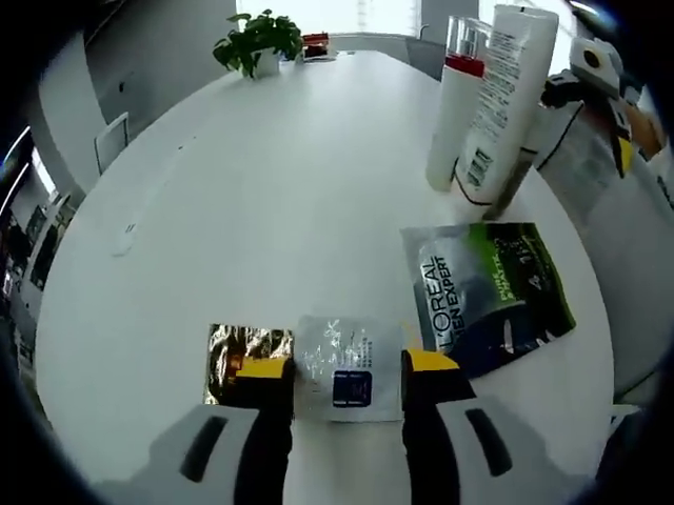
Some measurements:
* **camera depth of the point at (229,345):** 124 millimeters
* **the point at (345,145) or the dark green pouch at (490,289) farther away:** The point at (345,145)
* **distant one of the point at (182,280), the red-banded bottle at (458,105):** The point at (182,280)
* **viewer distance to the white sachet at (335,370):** 116 millimeters
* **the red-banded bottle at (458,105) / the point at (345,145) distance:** 148 millimeters
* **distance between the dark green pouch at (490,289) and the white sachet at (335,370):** 119 millimeters
